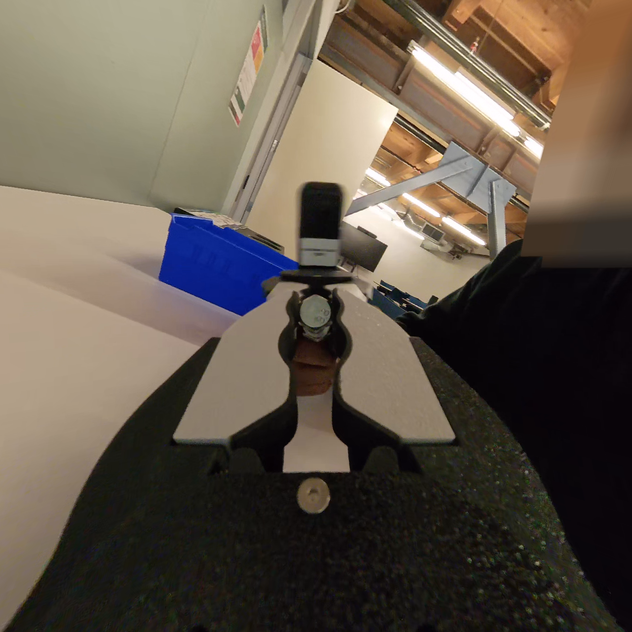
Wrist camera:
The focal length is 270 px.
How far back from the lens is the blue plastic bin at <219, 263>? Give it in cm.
39.3

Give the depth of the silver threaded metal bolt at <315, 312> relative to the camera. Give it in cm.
13.0

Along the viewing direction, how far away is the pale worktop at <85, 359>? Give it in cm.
20.1

